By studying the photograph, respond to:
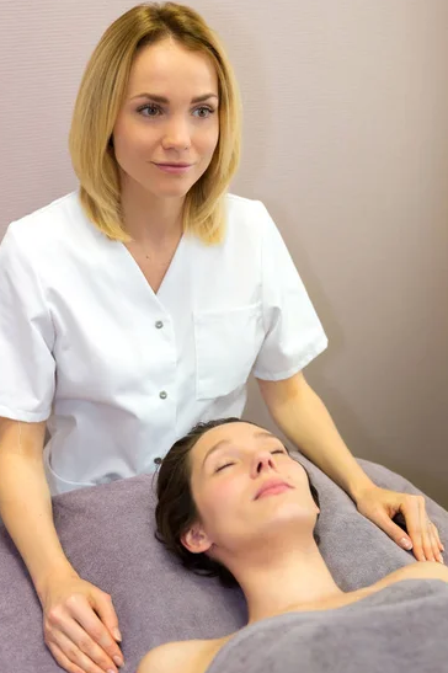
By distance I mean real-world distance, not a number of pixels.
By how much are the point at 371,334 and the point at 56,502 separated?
3.32 feet

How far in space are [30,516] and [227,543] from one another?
12.7 inches

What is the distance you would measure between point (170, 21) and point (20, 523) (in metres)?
0.83

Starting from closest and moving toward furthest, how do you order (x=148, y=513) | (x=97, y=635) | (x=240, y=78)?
(x=97, y=635) < (x=148, y=513) < (x=240, y=78)

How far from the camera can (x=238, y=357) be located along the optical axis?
1675 millimetres

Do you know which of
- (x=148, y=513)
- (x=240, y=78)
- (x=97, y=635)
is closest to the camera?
(x=97, y=635)

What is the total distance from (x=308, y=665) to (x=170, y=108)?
84 cm

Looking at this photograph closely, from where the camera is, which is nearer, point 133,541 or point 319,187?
point 133,541

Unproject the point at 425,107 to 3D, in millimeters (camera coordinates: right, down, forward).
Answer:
(466, -530, 2102)

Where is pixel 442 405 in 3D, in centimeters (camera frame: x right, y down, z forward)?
(59, 19, 245)

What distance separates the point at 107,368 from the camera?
1536 mm

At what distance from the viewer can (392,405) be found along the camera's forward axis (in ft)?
7.87

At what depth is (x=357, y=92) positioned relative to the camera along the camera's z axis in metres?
2.03

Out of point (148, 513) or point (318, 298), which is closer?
point (148, 513)

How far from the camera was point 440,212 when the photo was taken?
7.31 feet

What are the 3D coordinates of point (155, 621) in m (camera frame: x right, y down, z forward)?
(-0.10, 0.42, 1.34)

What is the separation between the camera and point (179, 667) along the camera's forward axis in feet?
3.94

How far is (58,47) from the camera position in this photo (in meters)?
1.75

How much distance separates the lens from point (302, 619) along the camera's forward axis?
1195 mm

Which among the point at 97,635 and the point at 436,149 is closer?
the point at 97,635

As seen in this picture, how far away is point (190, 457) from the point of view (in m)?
1.49

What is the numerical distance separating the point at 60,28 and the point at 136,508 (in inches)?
36.2

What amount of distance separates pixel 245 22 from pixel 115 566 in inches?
44.3
